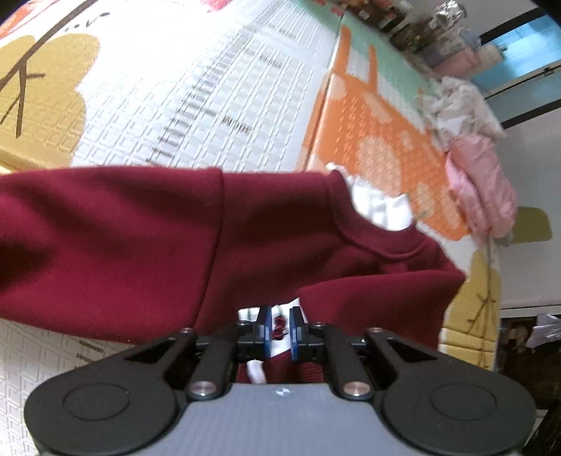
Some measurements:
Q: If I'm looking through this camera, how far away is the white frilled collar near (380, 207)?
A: Roughly 24.9 cm.
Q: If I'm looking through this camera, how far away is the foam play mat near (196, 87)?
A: Roughly 19.5 cm.
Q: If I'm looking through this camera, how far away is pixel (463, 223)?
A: Roughly 37.3 cm.
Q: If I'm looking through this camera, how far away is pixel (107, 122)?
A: Roughly 15.8 cm.
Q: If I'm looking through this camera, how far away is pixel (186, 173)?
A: Roughly 15.8 cm.
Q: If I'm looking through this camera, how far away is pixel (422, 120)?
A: Roughly 39.3 cm.
